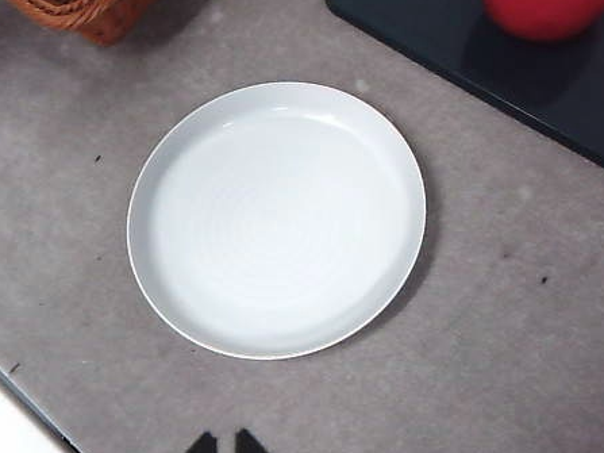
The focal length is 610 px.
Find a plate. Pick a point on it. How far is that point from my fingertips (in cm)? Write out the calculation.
Where the fingertips would meet: pixel (227, 451), depth ≈ 12.3 cm
Plate: pixel (279, 217), depth ≈ 39.3 cm
Ahead = object depth - fingertip depth = 39.3 - 12.3 = 27.0 cm
Right of the fingertips ≈ 3.5 cm
Down from the fingertips ≈ -8.7 cm
Straight-line distance = sqrt(ahead^2 + right^2 + down^2) = sqrt(27.0^2 + 3.5^2 + (-8.7)^2) = 28.6 cm
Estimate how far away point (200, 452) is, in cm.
11.0
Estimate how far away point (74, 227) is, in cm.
42.9
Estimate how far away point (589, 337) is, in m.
0.336
